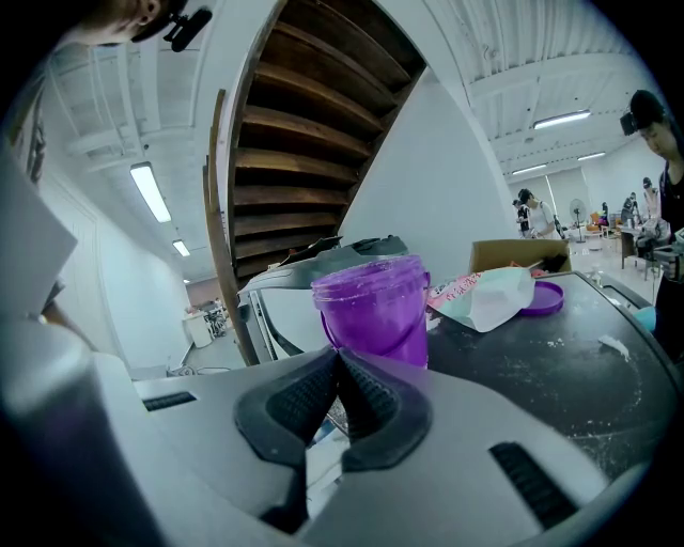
Prompt: Is the separation between pixel x=218, y=196 and the camera under 230 cm?
Response: Yep.

Prompt: Give the pixel coordinates of a dark wooden staircase.
Response: x=311, y=129

Prompt: How far off is pixel x=342, y=191 from whoever took this picture? Roughly is fine. Tell me briefly.
Response: About 172 cm.

